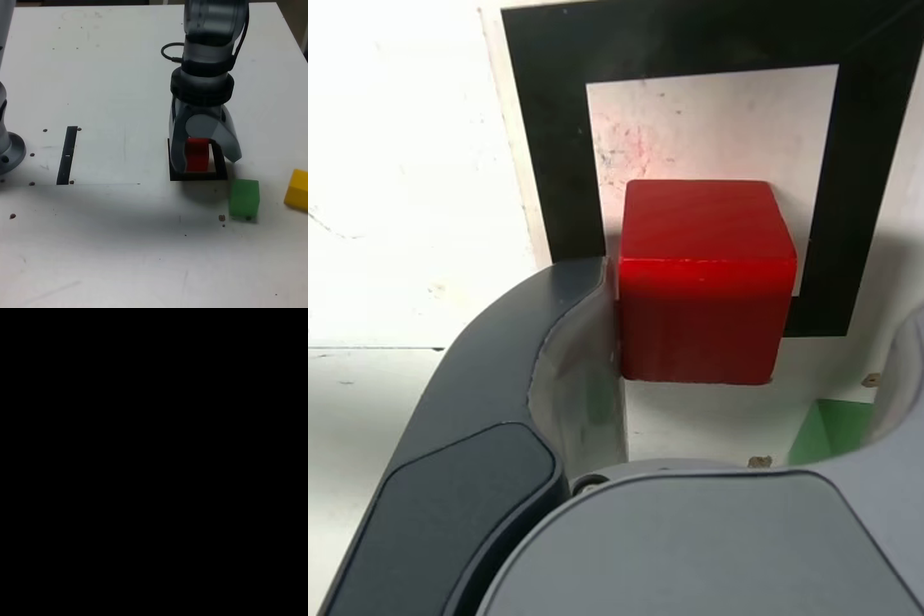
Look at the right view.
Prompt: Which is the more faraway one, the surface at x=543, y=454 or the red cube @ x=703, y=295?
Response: The red cube @ x=703, y=295.

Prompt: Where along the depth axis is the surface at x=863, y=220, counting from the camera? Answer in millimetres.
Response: 145 mm.

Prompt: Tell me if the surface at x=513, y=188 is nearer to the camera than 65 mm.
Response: No.

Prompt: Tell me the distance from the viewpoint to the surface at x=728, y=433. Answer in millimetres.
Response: 212 mm.

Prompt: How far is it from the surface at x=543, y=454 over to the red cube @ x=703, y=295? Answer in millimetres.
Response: 54 mm.

